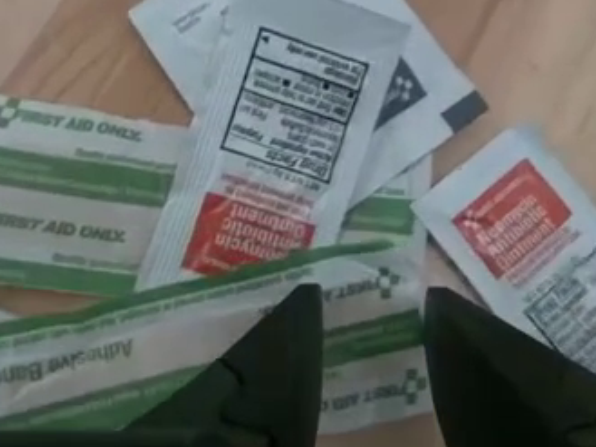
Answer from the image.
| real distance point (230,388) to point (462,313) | 41mm |
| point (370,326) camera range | 111mm |
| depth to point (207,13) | 115mm |
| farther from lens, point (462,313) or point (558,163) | Point (558,163) |
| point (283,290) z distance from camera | 111mm |
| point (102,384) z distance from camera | 107mm |
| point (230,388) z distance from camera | 68mm |
